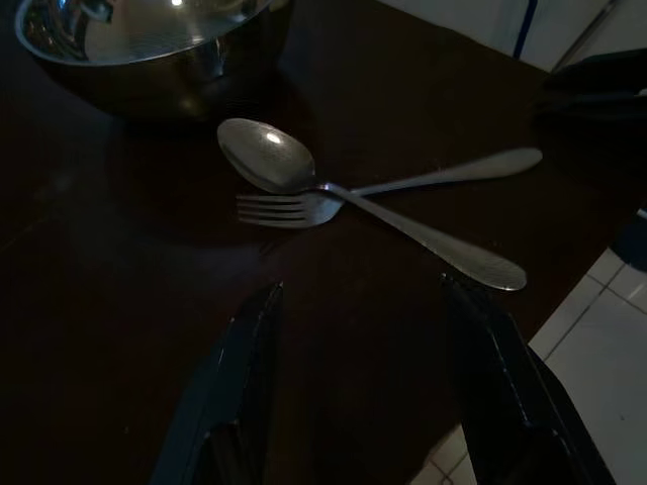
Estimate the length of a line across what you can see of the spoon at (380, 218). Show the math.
Real size: about 17.7 cm
Edge pixels: (218, 131), (513, 290)
Apparent size = sqrt((513 - 218)^2 + (290 - 131)^2) = 335 px
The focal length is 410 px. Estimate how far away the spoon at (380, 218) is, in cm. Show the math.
Distance = focal length * real size / apparent size = 410 * 17.7 / 335 = 21.7 cm
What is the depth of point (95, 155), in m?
0.274
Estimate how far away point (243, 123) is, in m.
0.234
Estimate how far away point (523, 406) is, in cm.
6.6
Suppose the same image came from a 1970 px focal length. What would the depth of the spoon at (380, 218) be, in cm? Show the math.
Distance = focal length * real size / apparent size = 1970 * 17.7 / 335 = 104.1 cm
